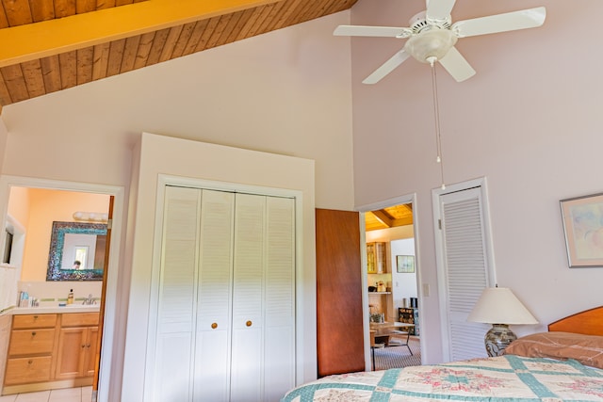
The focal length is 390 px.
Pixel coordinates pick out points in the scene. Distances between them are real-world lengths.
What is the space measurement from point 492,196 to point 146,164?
283cm

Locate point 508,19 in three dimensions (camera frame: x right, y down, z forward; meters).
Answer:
(1.09, -0.96, 2.04)

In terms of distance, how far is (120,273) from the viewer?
3.42 m

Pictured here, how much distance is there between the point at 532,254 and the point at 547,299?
318 millimetres

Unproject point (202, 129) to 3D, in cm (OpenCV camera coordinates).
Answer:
(-100, -72, 391)

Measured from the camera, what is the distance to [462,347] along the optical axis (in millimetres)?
3225

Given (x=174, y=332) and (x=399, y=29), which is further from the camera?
(x=174, y=332)

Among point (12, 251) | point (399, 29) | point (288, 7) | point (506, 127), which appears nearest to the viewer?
point (399, 29)

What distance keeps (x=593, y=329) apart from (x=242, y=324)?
2.55m

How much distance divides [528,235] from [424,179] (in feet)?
3.78

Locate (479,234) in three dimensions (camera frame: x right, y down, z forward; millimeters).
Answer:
(1456, 278, 3186)

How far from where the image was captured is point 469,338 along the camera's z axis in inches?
125

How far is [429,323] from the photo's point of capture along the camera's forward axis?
357cm

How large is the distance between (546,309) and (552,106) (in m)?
1.42

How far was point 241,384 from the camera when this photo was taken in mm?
3354

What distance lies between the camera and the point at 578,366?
6.26 feet

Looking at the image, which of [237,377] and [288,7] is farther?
[288,7]

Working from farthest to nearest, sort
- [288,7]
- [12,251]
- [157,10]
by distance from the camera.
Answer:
[12,251] > [288,7] > [157,10]

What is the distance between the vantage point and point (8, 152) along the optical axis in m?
3.17

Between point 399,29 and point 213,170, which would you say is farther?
point 213,170

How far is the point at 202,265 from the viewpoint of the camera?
11.0 feet

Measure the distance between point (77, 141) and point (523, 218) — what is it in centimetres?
369

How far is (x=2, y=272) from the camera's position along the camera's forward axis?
4.12m
